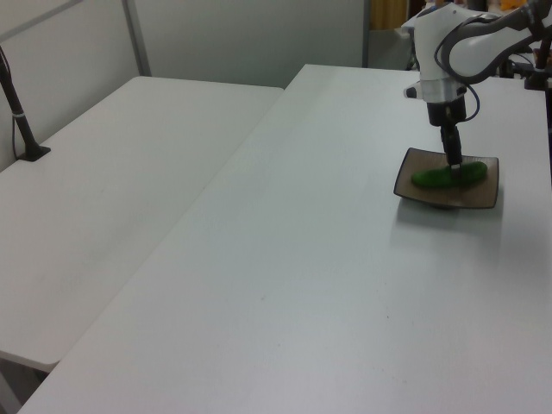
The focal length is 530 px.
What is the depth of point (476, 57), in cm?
90.1
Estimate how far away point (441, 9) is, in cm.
98.9
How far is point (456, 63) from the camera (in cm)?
92.1
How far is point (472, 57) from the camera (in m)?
0.90
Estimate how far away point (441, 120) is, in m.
1.09
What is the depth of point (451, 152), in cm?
107.7
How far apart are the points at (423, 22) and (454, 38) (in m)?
0.11
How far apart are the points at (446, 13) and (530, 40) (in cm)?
18.3
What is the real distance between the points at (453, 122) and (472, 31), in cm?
22.4
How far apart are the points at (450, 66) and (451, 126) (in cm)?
17.9
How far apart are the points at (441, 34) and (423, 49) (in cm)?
4.2
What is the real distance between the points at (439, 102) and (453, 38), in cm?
17.4
